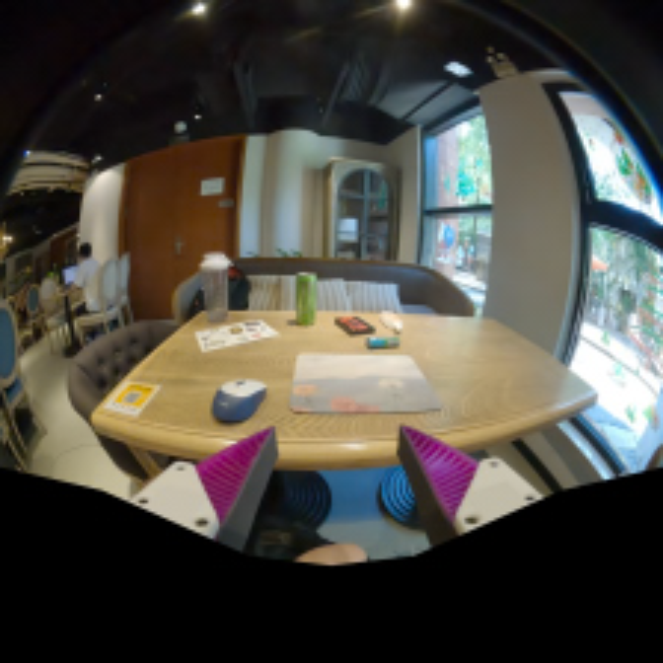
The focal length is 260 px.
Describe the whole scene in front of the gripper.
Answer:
A wooden table with several small items on it stands in what looks like a café, with a cushioned bench behind it. Large windows on the right let in daylight, and a person in a light top sits in the background on the left. The ceiling is dark with small lights.
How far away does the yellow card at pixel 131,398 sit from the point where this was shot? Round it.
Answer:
37cm
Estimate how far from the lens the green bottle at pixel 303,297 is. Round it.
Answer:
74cm
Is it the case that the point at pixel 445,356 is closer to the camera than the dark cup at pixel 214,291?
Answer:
yes
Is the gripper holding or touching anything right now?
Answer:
No, the gripper is open and isn't holding or touching anything.
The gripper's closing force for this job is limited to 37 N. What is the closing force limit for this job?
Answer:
37 N
